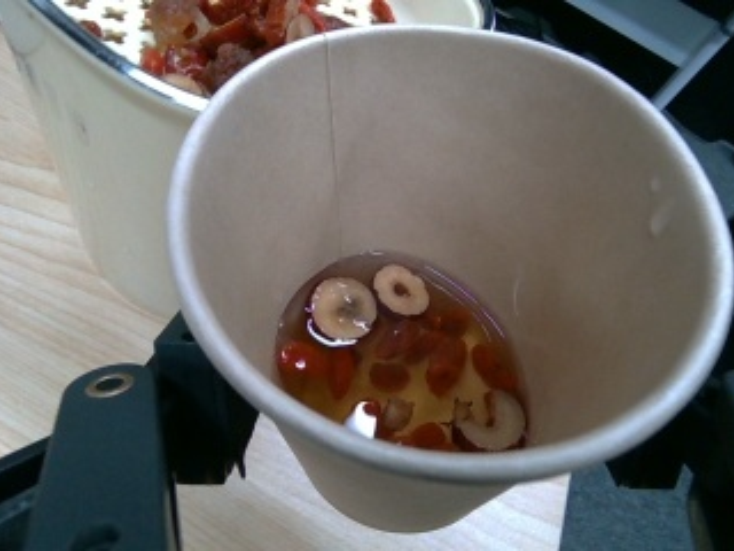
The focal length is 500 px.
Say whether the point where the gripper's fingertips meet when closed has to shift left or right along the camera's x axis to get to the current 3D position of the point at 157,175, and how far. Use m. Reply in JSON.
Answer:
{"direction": "left", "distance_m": 0.066}

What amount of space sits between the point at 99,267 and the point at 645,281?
0.21 metres

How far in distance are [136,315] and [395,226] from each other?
0.453 ft

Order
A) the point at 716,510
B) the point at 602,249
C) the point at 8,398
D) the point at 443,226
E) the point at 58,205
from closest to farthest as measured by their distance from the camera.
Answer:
the point at 716,510 < the point at 602,249 < the point at 443,226 < the point at 8,398 < the point at 58,205

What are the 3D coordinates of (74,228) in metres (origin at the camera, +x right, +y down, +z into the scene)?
(-0.132, -0.021, 0.224)

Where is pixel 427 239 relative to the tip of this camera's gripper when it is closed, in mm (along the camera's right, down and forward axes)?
(6, -16, 15)

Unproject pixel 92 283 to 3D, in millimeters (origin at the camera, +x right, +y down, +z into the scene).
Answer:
(-118, 3, 213)

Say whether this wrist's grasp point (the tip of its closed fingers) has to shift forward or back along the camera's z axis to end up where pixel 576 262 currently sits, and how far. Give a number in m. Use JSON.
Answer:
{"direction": "back", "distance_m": 0.020}

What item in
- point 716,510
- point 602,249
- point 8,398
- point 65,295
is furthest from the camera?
point 65,295

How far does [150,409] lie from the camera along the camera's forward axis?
0.209 feet

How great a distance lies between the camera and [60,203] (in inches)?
9.01

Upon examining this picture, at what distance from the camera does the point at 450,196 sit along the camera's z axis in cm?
11.4

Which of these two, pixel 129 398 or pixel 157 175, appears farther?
pixel 157 175

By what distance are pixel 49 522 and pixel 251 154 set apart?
0.185 feet

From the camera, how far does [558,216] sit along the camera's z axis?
0.09m

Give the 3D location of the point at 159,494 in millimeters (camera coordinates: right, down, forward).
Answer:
(-22, 23, 52)

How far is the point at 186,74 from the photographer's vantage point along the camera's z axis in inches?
5.64

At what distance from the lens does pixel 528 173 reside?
0.317ft

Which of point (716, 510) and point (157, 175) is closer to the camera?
point (716, 510)

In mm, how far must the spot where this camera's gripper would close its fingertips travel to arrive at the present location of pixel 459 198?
27

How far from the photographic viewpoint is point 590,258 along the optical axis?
0.292 ft

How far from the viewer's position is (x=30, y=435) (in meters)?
0.18

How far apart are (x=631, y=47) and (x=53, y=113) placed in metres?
2.02

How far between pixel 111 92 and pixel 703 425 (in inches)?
5.20

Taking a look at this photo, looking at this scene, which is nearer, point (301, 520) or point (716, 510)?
point (716, 510)

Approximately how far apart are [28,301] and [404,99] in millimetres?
184

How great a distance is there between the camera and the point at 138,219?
0.16 m
